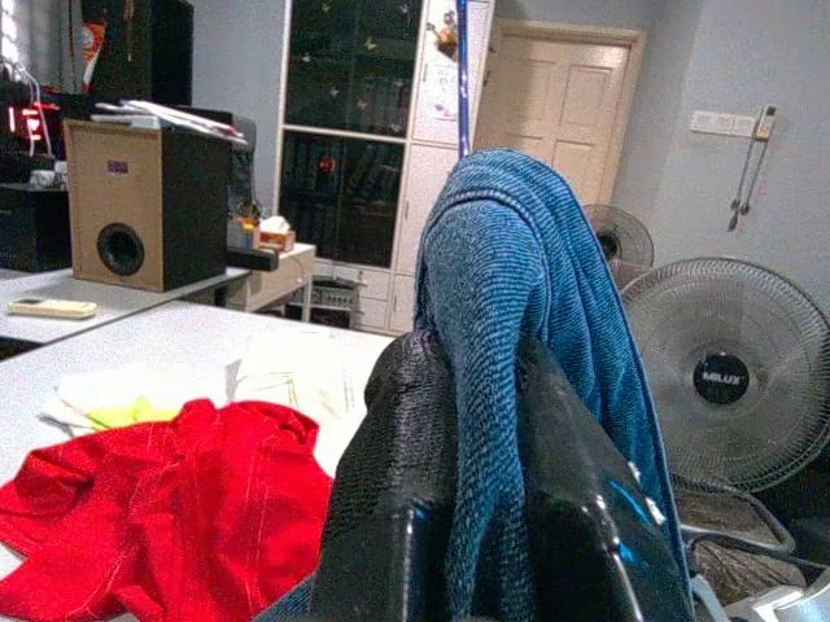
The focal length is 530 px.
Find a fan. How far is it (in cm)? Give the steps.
Position in the image: (733, 340)
Edge pixels: (712, 258), (774, 485)
Apparent size = sqrt((774 - 712)^2 + (485 - 258)^2) = 235 px
True size: about 49.6 cm
Distance = focal length * true size / apparent size = 530 * 49.6 / 235 = 111.9 cm
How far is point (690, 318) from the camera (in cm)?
112.6
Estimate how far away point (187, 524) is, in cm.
42.2
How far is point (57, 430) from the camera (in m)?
0.611
